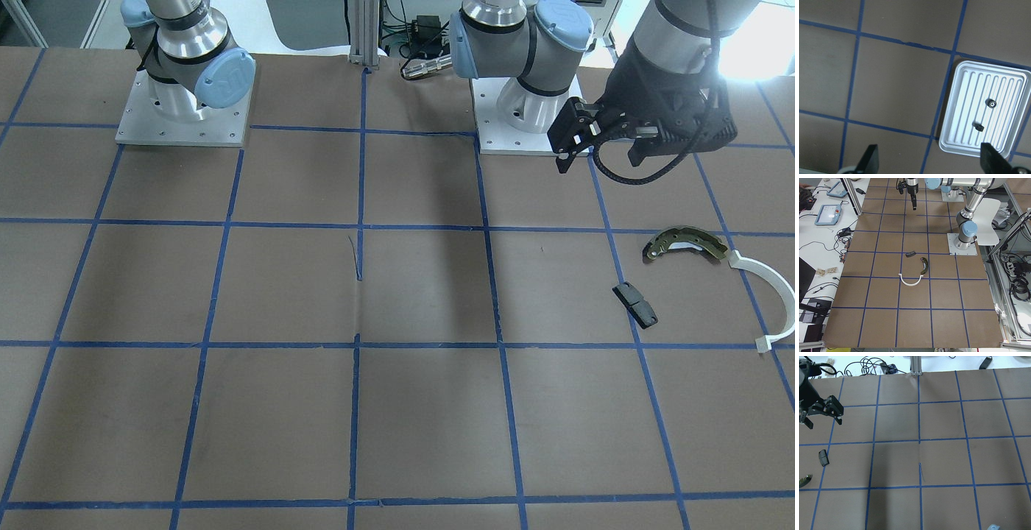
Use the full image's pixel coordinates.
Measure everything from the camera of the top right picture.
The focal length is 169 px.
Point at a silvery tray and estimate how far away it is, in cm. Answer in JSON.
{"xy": [958, 120], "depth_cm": 46.0}
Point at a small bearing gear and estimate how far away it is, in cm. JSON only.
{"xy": [991, 103], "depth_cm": 43.7}
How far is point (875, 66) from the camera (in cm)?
43.4
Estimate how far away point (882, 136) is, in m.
0.481
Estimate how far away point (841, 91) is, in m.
0.453
